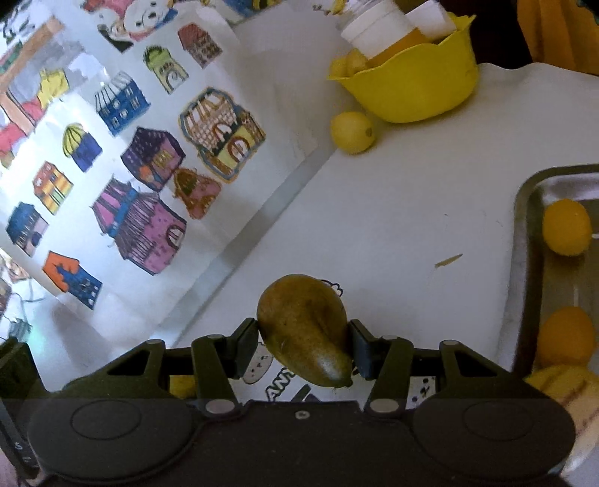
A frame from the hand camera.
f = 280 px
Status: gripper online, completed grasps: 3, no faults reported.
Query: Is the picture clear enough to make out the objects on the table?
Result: Yes, it's reasonably clear and lit
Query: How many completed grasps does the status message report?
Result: The status message reports 3 completed grasps.
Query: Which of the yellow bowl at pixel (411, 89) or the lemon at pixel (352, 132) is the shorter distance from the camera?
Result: The yellow bowl
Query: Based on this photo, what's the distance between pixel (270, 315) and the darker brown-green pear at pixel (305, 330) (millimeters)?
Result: 19 millimetres
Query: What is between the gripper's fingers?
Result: A brownish-green, mango- or pear-like fruit
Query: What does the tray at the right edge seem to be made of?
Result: The tray seems to be made of metal.
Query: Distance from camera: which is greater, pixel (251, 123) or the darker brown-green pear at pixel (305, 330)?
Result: Pixel (251, 123)
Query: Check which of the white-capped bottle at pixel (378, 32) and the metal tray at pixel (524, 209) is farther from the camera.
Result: The white-capped bottle
